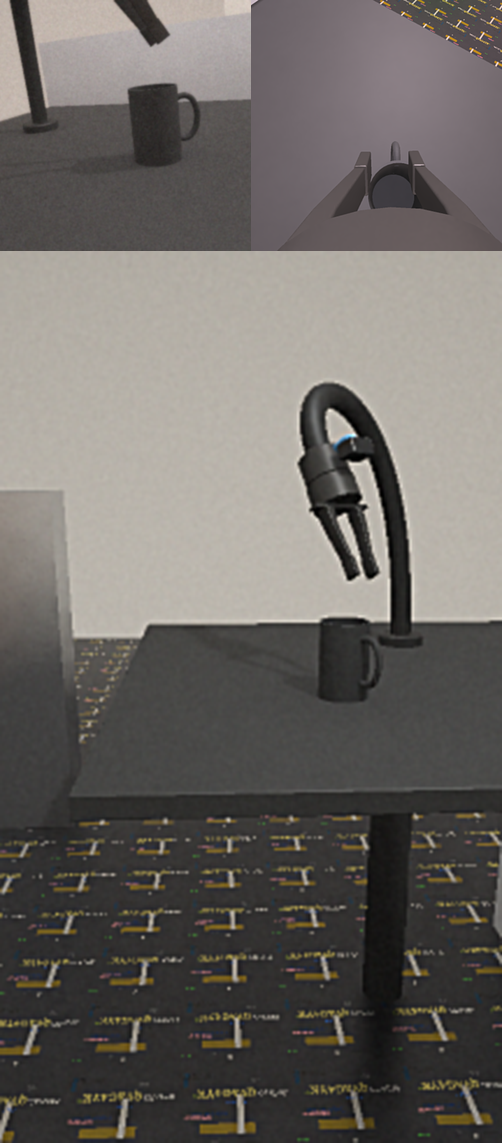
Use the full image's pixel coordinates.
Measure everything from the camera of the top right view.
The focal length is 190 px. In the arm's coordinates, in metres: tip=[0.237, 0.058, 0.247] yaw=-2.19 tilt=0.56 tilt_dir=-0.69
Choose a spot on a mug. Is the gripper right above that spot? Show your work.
Mug: pixel (391, 184)
Where the gripper would land: (385, 182)
Error right in the image ≈ 0.011 m
Error up in the image ≈ -0.005 m
Image right, in the arm's axes = (cos(yaw), sin(yaw)) = (cos(-2.19), sin(-2.19)) = (-0.580, -0.814)
Image up, in the arm's axes = (-sin(yaw), cos(yaw)) = (0.814, -0.580)
Move = error right × image right + error up × image up = 0.011 × (-0.580, -0.814) + (-0.005) × (0.814, -0.580) = (-0.010, -0.006) m
Target = tip + move = (0.237, 0.058) + (-0.010, -0.006) = (0.227, 0.052) m
Distance to move = √((-0.010)² + (-0.006)²) = 0.012 m
Lined up (within 0.02 m)? 0.012 < 0.02, so yes
